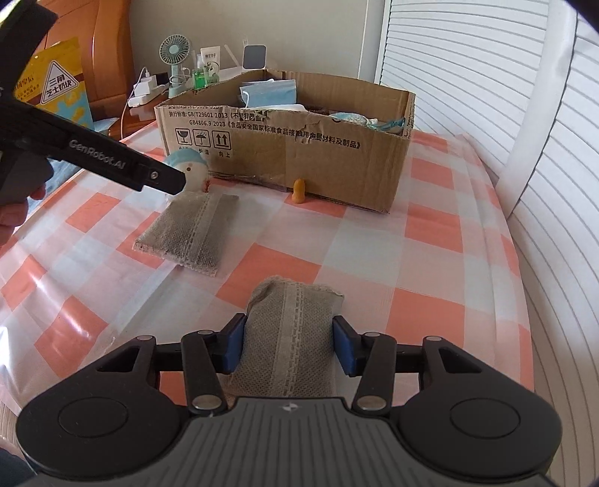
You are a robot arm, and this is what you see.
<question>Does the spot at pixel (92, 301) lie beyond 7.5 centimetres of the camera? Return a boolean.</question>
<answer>True</answer>
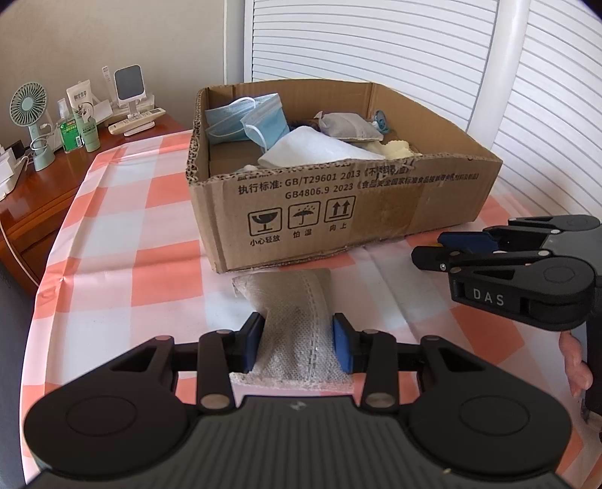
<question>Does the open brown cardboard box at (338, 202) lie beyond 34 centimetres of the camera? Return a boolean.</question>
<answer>False</answer>
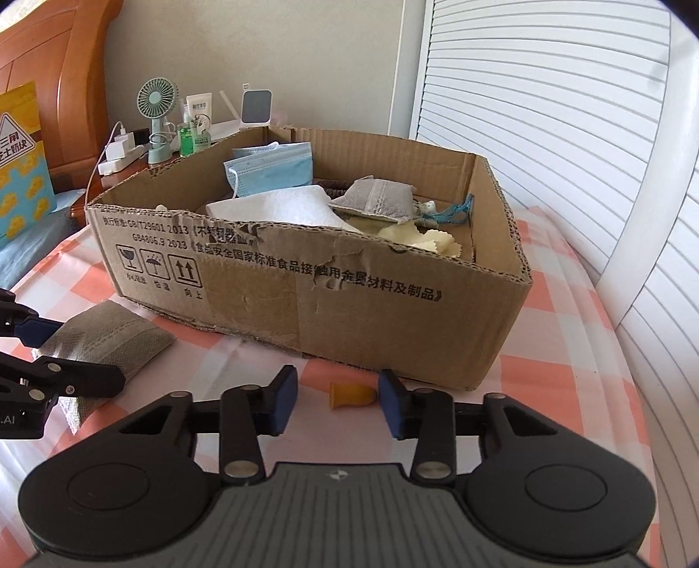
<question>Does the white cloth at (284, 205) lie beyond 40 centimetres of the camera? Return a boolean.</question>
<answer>False</answer>
